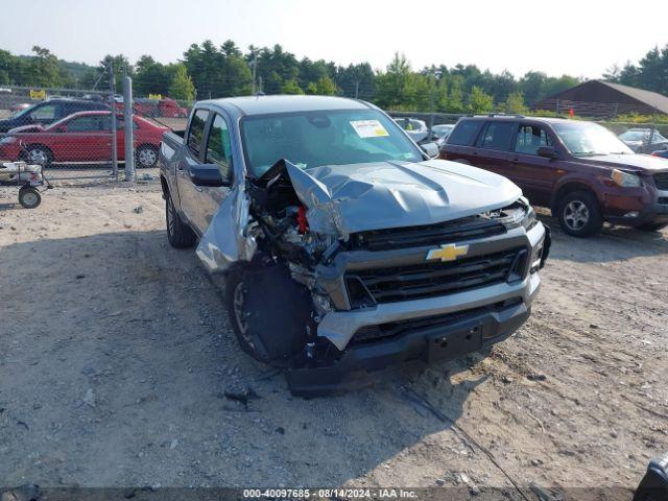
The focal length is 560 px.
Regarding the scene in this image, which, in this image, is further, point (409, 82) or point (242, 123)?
point (409, 82)

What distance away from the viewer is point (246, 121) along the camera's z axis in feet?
15.9

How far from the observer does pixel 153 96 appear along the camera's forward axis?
31484 millimetres

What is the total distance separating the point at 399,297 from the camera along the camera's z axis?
3.30m

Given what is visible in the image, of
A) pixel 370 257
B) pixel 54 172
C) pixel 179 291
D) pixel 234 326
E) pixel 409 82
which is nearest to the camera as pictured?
pixel 370 257

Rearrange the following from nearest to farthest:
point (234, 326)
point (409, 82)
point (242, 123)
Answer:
point (234, 326) → point (242, 123) → point (409, 82)

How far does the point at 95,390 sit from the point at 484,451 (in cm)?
257

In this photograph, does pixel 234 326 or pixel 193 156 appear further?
pixel 193 156

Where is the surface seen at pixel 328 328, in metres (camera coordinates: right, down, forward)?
(-0.03, 0.45, 3.22)

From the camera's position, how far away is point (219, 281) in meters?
5.87

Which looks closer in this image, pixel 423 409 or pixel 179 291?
pixel 423 409

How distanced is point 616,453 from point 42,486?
3.13m

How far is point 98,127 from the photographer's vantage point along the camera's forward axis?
540 inches

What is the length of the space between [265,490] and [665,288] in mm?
5206

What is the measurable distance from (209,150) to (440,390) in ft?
10.5

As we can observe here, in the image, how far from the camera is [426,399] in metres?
3.74

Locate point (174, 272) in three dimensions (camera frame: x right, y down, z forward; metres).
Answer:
(-1.80, 0.25, 6.33)

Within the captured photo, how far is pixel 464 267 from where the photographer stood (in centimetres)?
347

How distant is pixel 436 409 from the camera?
362cm

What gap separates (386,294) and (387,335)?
0.80 ft

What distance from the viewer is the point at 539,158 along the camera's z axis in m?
9.16

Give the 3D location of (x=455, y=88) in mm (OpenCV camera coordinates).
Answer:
(12932, -17261, 59469)

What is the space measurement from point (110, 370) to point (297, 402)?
146cm
